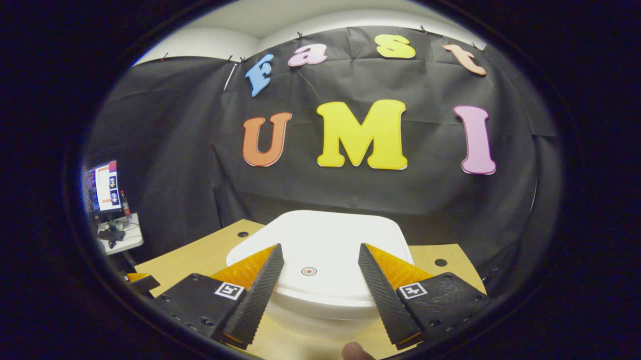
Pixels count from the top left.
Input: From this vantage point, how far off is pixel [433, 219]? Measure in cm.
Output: 49.7 cm
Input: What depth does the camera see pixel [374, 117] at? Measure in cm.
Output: 53.5 cm
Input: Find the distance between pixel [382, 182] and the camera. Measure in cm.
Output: 56.4 cm
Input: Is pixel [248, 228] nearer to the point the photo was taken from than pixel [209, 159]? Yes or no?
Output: yes
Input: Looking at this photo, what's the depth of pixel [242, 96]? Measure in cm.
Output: 78.3 cm
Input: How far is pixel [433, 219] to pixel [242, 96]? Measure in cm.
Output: 127.9 cm
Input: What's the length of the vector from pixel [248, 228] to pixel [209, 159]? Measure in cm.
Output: 61.6 cm
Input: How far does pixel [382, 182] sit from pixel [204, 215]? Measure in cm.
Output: 112.1 cm
